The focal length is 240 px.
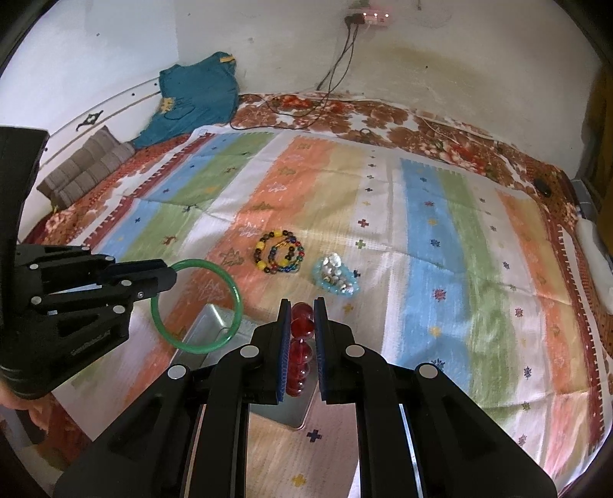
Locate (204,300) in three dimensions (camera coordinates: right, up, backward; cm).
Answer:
(-14.3, -7.1, -30.5)

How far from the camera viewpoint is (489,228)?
43.2cm

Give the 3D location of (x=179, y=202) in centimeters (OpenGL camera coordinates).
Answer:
(-27.3, 10.4, -45.1)

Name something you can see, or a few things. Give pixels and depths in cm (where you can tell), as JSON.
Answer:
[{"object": "green bangle", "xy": [229, 290]}, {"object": "tin", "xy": [215, 321], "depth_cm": 25.5}, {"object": "red bead bracelet", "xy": [301, 326]}]

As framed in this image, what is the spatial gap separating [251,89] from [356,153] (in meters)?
0.718

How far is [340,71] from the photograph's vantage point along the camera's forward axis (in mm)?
749

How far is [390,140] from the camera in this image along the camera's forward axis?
0.680 metres

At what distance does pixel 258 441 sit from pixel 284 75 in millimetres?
1171

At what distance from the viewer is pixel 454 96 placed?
64.5cm

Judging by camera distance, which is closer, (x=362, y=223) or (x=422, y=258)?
(x=422, y=258)

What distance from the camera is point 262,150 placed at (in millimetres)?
595

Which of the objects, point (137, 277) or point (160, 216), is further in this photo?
point (160, 216)

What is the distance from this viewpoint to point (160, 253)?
0.362m

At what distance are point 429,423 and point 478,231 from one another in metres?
0.520

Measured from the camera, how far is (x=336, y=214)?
1.408ft

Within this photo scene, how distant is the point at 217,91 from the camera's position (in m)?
0.796

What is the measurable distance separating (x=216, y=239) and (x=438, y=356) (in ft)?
1.277

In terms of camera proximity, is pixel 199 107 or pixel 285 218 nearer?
pixel 285 218
